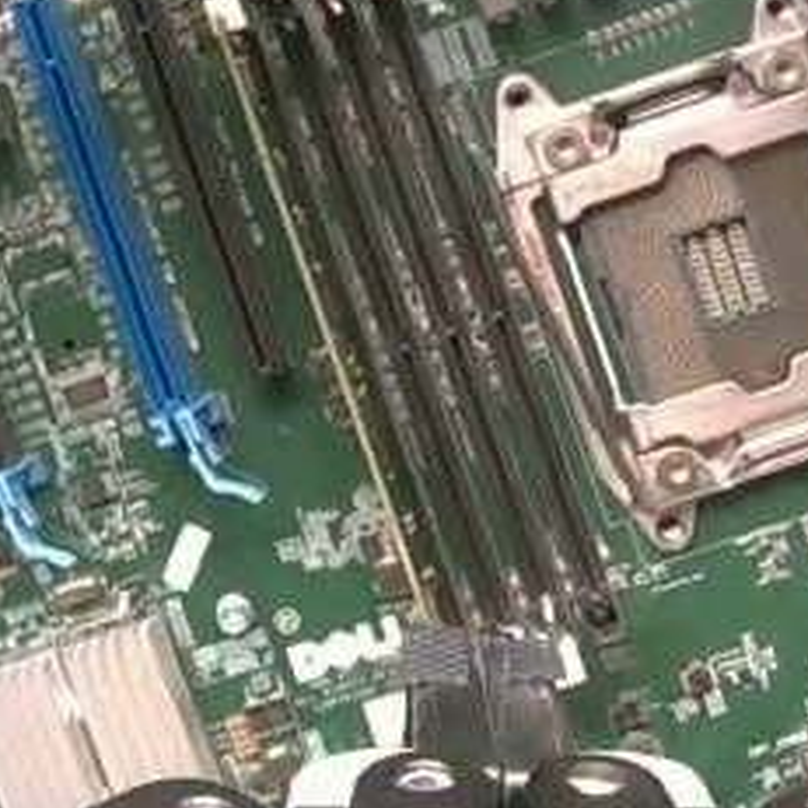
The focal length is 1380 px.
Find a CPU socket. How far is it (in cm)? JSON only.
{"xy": [711, 218], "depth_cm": 28.0}
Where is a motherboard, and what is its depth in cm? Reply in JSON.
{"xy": [355, 173], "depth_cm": 28.0}
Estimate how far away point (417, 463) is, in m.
0.285
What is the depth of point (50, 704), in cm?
28.4
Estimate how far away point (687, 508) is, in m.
0.283
